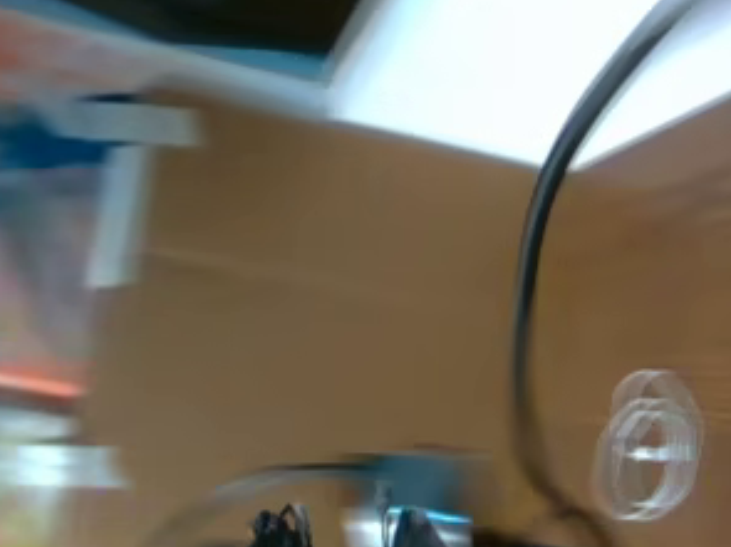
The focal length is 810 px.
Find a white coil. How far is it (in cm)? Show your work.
Pixel: (650, 404)
Edge pixels: (634, 520), (664, 372)
Size in pixels = sqrt((664 - 634)**2 + (520 - 372)**2) = 151 px
Real size ~ 16.1 cm
Distance = focal length * real size / size in pixels = 810 * 16.1 / 151 = 86.4 cm
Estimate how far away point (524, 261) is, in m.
1.143
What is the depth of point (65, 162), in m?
1.036
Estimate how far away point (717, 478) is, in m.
0.745
